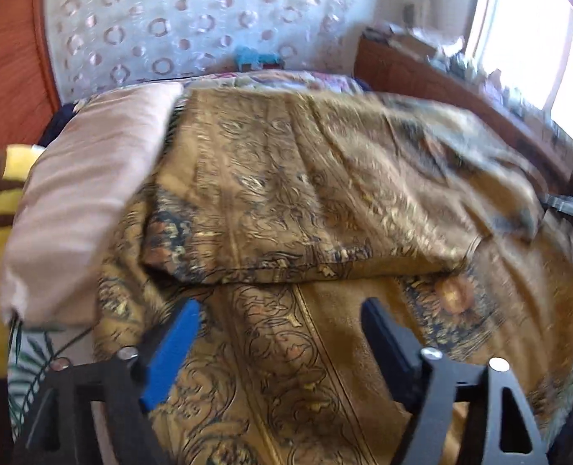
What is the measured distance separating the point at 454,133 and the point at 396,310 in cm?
27.4

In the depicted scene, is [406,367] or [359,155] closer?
[406,367]

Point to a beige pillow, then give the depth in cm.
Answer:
(89, 206), 12.3 cm

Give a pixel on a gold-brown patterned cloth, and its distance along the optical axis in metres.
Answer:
[319, 189], 0.175 metres

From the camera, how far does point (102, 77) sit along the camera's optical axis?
1.204 metres

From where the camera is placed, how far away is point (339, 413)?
9.4 centimetres

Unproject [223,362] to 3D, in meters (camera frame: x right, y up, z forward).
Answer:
(-0.028, -0.059, 0.104)

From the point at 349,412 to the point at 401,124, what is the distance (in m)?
0.268

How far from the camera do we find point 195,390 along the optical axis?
0.091 m

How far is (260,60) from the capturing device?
1.497 meters

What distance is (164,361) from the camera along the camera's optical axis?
0.072m

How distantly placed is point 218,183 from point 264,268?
6.5 cm

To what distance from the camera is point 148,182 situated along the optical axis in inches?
5.63

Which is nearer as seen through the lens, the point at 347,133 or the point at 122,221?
the point at 122,221

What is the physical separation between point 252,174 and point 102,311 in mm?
128

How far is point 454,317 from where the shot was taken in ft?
0.439

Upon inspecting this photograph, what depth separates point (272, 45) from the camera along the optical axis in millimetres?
1516

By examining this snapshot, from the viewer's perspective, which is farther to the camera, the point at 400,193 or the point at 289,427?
the point at 400,193

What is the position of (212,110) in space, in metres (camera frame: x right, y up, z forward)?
(-0.067, 0.112, 0.212)
